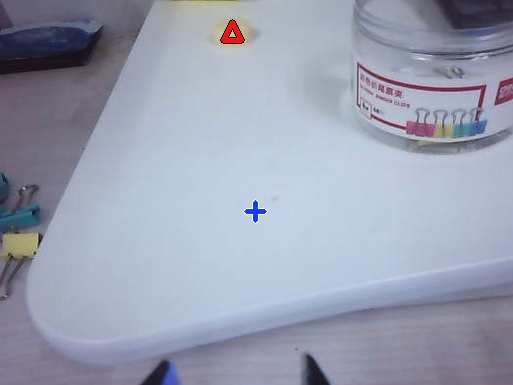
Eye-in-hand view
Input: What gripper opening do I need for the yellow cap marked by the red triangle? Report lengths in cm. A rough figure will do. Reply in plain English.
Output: 4cm wide.
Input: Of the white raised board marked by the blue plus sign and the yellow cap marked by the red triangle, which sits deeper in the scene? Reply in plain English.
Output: The yellow cap, it's more distant.
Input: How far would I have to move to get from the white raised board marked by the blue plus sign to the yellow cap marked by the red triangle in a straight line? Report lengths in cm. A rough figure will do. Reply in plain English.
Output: 20cm
